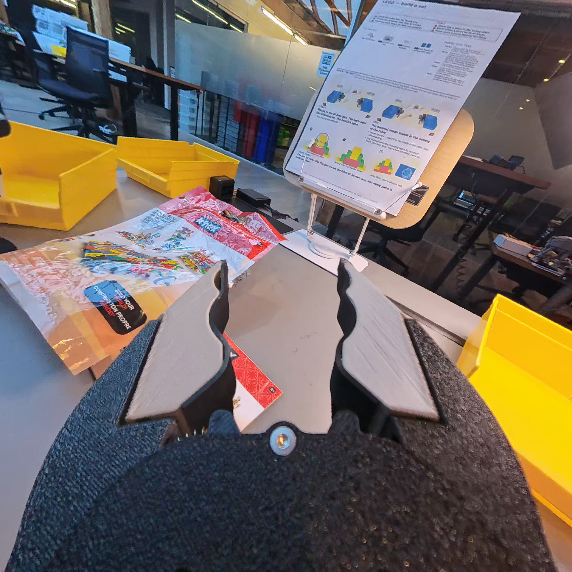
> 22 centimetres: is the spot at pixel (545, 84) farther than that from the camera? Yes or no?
yes
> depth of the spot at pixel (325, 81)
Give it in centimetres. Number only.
53.2
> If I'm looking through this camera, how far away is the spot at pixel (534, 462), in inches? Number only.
9.8
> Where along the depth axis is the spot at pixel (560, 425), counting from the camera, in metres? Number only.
0.366
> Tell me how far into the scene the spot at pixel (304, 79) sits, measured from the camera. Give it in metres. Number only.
3.741
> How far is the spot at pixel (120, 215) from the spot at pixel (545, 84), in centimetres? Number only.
76.0
